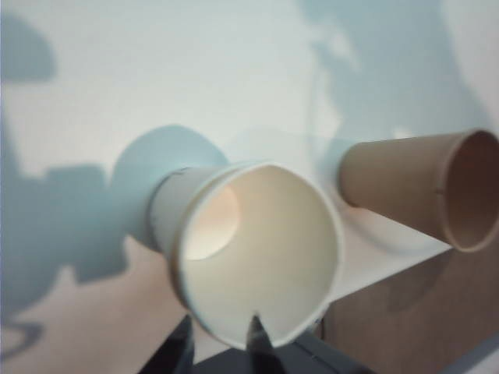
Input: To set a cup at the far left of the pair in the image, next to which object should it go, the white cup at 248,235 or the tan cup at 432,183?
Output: The white cup
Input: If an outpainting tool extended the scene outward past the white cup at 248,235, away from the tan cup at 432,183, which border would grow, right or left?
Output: Left
